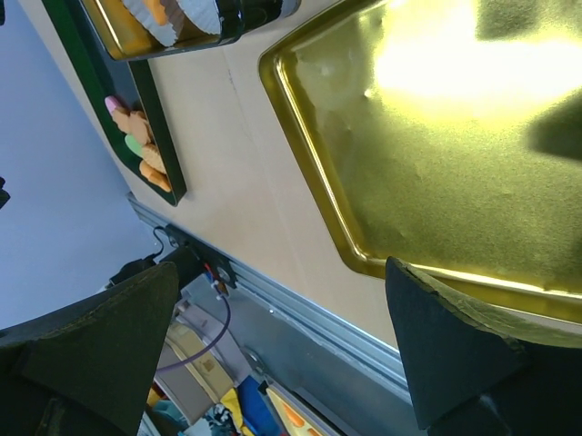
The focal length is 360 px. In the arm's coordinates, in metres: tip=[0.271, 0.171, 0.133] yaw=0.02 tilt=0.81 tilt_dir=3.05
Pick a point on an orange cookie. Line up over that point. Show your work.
Orange cookie: pixel (138, 122)
Spot straight below the gripper: (419, 159)
Gap right in the picture: about -0.337 m
Gap up in the picture: about -0.100 m, after correcting for the viewing angle (in raw pixels, the point is above the landing spot)
Picture right, in the arm's axes = (cos(yaw), sin(yaw)) = (cos(0.02), sin(0.02)) = (1.000, 0.020)
Picture up, in the arm's axes = (-sin(yaw), cos(yaw)) = (-0.020, 1.000)
Move = gap right * picture right + gap up * picture up = -0.337 * (1.000, 0.020) + (-0.100) * (-0.020, 1.000) = (-0.335, -0.107) m
New position = tip + move = (0.271, 0.171) + (-0.335, -0.107) = (-0.064, 0.064) m
Length of the move = sqrt((-0.335)^2 + (-0.107)^2) = 0.352 m
Lined up before moving (within 0.02 m)? 0.352 >= 0.02, so no
